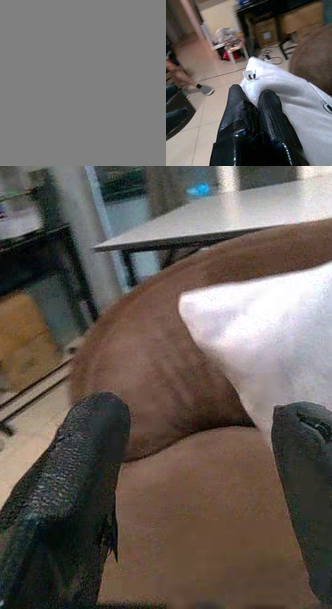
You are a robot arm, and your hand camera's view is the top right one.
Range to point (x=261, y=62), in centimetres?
~14.9 centimetres

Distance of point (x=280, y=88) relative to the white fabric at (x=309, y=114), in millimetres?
~30 millimetres

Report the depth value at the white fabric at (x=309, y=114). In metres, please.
~0.110 metres

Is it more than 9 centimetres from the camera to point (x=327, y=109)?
Yes

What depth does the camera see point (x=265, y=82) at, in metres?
~0.104 metres

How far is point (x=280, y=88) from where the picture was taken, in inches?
~4.3 inches

